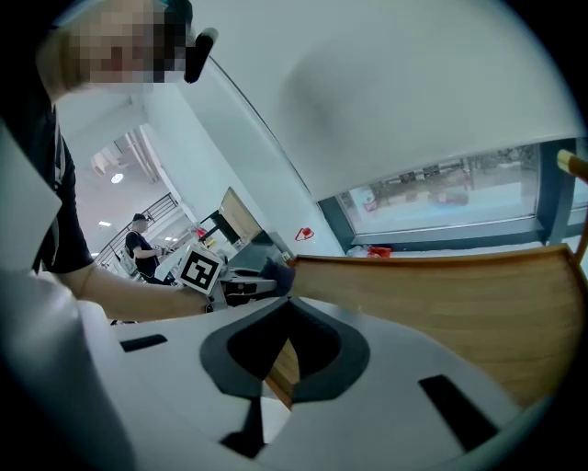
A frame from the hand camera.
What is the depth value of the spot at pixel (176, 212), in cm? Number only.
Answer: 476.2
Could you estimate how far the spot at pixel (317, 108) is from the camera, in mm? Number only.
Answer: 331
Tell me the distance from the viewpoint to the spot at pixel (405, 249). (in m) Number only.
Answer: 0.506
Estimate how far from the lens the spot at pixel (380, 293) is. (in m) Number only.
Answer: 0.208
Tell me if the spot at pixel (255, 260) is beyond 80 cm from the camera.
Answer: no
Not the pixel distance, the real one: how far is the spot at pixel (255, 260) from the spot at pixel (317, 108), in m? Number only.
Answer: 0.518
